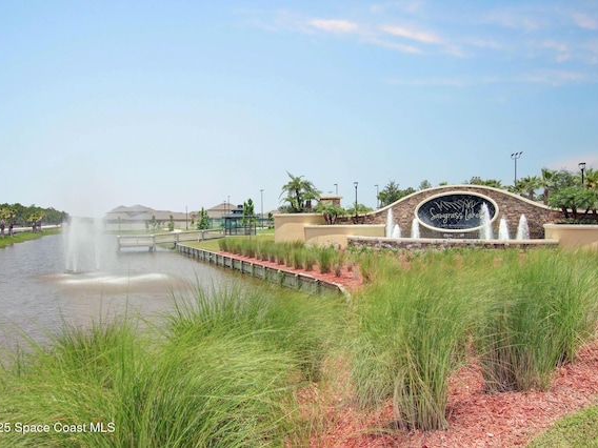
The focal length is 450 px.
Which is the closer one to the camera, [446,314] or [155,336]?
[446,314]

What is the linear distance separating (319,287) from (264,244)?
12.0m

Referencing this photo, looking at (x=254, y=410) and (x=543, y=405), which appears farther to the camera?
(x=543, y=405)

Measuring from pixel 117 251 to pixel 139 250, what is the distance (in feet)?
5.43

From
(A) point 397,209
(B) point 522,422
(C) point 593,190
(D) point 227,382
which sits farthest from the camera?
(A) point 397,209

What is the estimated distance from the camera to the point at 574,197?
63.4ft

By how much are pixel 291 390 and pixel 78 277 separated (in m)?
19.4

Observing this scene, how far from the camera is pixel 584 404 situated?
3490 millimetres

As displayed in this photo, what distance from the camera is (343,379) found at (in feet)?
12.7

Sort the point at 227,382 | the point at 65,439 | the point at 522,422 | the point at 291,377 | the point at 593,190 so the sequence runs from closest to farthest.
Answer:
the point at 65,439, the point at 227,382, the point at 522,422, the point at 291,377, the point at 593,190

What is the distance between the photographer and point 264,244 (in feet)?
75.1

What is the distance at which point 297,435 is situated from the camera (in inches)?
126

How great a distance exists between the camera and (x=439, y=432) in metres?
3.29

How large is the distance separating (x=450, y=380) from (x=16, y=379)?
3459 millimetres

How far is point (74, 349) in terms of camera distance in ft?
12.6

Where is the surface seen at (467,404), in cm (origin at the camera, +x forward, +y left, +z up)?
(371, -139, -149)

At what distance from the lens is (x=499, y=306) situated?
13.4 feet

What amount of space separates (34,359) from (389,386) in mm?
2857

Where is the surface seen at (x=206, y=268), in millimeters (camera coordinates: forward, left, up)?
(22962, 4643, -2263)

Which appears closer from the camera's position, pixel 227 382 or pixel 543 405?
pixel 227 382

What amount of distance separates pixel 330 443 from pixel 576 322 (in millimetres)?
2625

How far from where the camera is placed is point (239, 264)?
71.4 feet

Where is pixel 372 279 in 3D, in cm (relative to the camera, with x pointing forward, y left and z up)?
(938, -152, -115)
